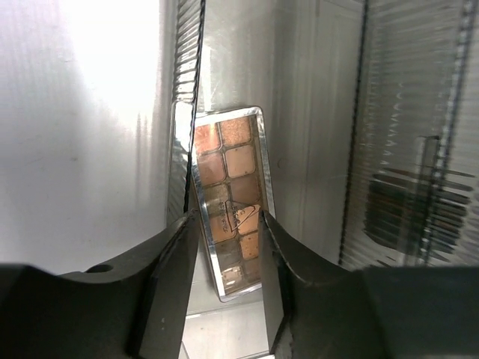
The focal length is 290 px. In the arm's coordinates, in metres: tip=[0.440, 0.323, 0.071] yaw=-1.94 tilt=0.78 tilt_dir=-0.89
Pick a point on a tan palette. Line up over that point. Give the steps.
Tan palette: at (228, 161)
Where the gripper would land: (203, 198)
Offset right in the picture ≈ 0.017 m
Offset up in the picture ≈ 0.023 m
Picture right, in the arm's axes = (cos(yaw), sin(yaw)) = (cos(-1.94), sin(-1.94)) = (-0.361, -0.933)
Picture up, in the arm's axes = (-sin(yaw), cos(yaw)) = (0.933, -0.361)
Move = offset right × picture right + offset up × picture up = 0.017 × (-0.361, -0.933) + 0.023 × (0.933, -0.361) = (0.015, -0.024) m
New position = tip + move = (0.440, 0.323) + (0.015, -0.024) = (0.455, 0.299) m
Distance to move = √(0.015² + (-0.024)²) = 0.028 m
Lined up before moving (within 0.02 m)? 0.028 ≥ 0.02, so no
